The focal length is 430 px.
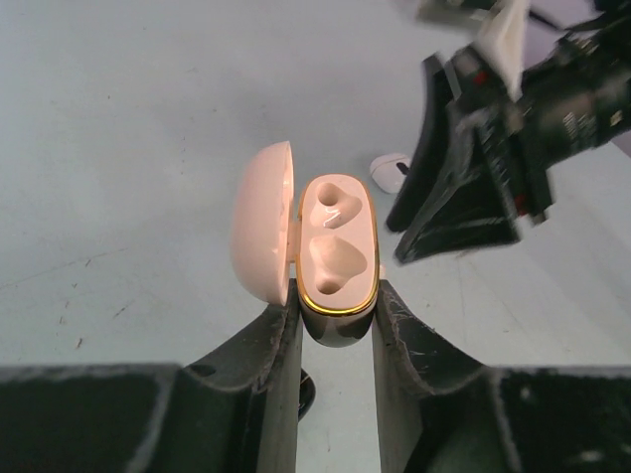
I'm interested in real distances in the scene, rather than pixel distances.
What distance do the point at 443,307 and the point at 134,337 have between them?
0.806 feet

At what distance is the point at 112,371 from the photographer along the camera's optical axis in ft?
0.118

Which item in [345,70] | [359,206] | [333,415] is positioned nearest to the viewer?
[359,206]

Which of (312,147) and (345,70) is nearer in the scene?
(312,147)

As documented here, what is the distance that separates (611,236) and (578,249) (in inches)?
2.80

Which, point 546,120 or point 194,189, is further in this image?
point 194,189

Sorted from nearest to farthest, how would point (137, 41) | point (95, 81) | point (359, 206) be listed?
point (359, 206)
point (95, 81)
point (137, 41)

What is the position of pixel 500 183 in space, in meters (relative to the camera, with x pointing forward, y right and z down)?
(0.224, 0.101, -0.029)

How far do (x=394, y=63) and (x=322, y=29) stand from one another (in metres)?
0.118

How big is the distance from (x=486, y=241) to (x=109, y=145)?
0.331m

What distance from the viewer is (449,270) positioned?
39.7 centimetres

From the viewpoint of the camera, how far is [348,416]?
293 millimetres

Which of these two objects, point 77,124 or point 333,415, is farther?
point 77,124

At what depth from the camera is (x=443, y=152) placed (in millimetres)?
256

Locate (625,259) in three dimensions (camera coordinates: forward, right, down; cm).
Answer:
(47.1, 36.4, 2.7)

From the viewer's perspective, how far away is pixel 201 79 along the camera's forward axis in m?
0.486

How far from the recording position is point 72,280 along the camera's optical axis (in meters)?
0.311

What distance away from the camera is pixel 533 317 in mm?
386

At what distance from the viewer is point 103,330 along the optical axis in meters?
0.294

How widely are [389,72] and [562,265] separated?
1.155 ft

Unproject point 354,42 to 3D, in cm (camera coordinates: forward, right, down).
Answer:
(63.3, 5.9, -28.9)

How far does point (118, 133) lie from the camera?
0.407 meters

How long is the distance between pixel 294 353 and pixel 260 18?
1.987 ft
